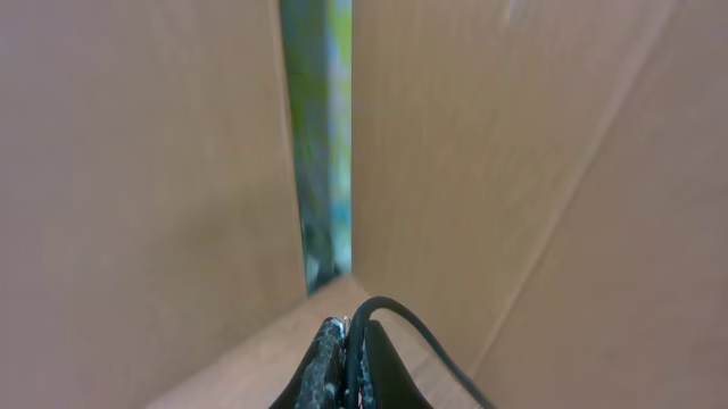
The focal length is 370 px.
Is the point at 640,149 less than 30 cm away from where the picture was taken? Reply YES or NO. YES
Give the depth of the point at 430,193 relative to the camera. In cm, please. 34.1
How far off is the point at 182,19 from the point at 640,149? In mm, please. 281
